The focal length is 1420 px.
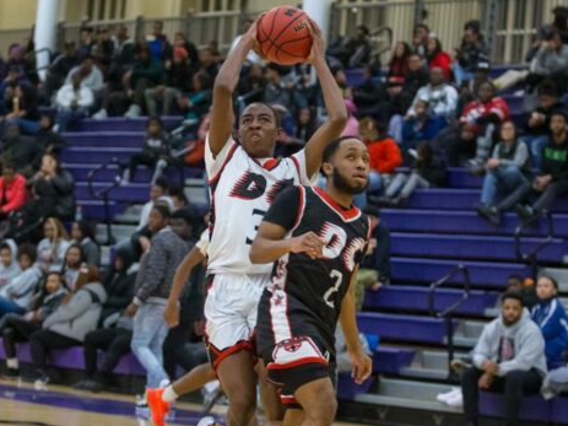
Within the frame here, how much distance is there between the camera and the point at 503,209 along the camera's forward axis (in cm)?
1588

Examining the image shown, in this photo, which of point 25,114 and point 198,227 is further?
point 25,114

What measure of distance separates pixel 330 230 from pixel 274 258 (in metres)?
0.29

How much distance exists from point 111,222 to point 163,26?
31.1 feet

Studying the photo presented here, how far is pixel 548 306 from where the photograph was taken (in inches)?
518

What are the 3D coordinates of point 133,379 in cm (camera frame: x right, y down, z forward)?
(-166, 184, 1558)

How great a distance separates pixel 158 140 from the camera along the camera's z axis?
799 inches

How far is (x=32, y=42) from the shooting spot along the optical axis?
26785 mm

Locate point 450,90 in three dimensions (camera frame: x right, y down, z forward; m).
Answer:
(2.14, -1.57, 18.25)

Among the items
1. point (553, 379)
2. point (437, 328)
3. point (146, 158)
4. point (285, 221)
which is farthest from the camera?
point (146, 158)

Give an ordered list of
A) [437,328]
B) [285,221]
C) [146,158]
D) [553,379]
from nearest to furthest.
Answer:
[285,221], [553,379], [437,328], [146,158]

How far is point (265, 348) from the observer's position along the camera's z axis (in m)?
5.46

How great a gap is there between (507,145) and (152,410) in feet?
26.6

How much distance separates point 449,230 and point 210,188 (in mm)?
10188

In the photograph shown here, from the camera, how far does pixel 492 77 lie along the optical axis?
65.6 ft

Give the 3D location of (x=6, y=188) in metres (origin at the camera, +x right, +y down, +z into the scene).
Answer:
(-3.93, -0.35, 20.16)

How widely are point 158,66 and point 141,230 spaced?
6.98 m

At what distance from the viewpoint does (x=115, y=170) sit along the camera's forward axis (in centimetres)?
2181

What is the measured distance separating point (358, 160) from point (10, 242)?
13.0 meters

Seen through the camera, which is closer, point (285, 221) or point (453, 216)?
point (285, 221)

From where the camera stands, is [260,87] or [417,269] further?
[260,87]

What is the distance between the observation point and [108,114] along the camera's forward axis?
23594mm

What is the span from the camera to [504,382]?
41.3 ft
